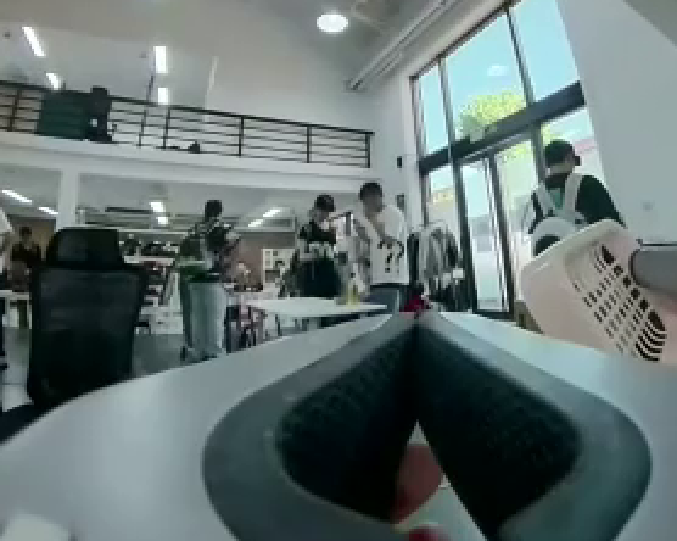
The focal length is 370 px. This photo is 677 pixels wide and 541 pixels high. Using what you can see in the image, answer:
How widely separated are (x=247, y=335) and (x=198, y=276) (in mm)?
894

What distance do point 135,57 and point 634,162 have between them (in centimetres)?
749.6

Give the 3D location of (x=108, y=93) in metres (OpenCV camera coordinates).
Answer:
(-3.780, -2.452, 5.083)

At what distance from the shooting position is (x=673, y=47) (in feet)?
6.36

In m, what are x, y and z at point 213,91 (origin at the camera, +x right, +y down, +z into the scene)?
(-2.287, -2.908, 5.807)

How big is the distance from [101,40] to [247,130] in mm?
3045

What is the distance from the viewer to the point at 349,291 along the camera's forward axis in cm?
238.7

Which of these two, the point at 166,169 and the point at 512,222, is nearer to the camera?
the point at 512,222

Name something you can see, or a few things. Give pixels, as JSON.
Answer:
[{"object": "basket", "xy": [602, 288]}]

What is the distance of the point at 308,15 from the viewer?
5995 mm

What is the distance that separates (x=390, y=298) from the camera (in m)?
2.43

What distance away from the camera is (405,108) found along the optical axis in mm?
5974

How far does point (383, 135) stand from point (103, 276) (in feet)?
19.88

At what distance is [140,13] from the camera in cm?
501.2

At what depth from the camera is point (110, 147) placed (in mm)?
5044

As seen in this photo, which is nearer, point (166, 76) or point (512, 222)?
point (512, 222)

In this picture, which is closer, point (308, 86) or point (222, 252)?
point (222, 252)

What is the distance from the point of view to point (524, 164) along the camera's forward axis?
4.17m
